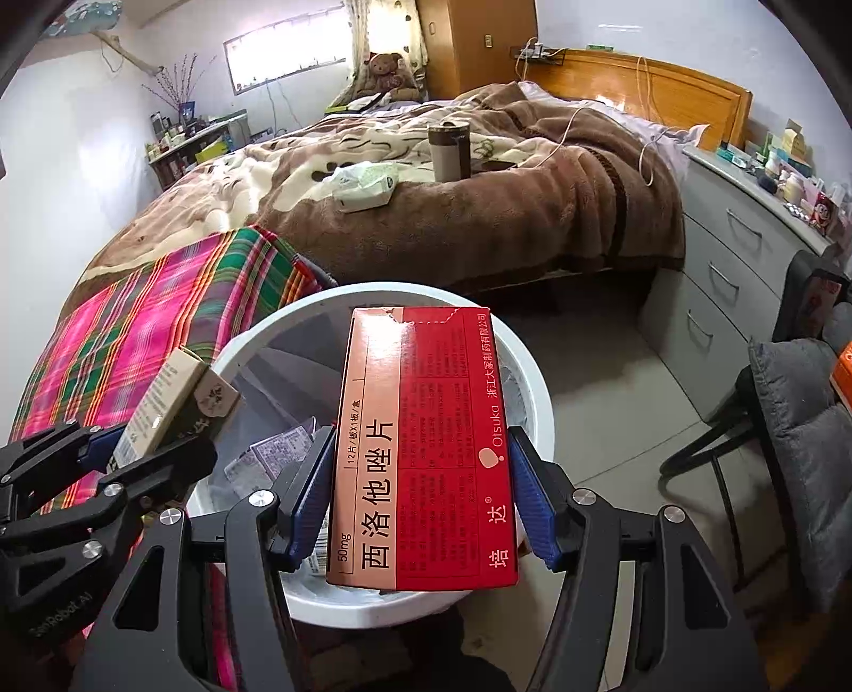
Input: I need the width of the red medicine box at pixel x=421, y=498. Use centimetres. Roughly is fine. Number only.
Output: 6
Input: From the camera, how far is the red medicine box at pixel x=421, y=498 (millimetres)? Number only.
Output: 94
